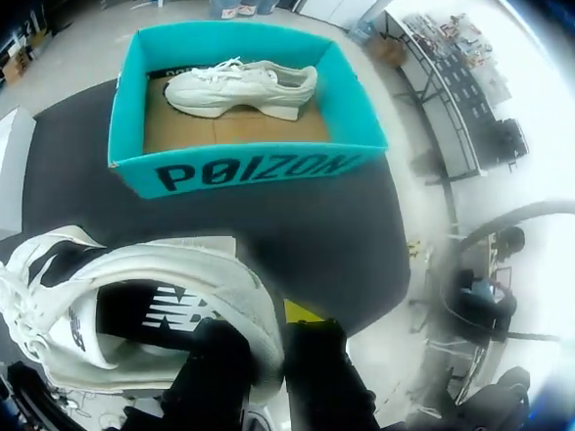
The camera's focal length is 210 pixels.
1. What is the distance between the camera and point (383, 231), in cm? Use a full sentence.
In this image, the depth of point (383, 231) is roughly 49.5 centimetres.
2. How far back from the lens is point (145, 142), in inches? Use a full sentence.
The depth of point (145, 142) is 11.5 inches.
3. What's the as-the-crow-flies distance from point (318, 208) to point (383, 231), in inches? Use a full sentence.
The segment joining point (318, 208) and point (383, 231) has a length of 8.1 inches.
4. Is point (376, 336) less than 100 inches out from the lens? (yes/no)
Yes
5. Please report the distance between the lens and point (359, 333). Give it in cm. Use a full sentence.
The camera is separated from point (359, 333) by 133.4 centimetres.
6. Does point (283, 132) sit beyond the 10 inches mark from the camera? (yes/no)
Yes
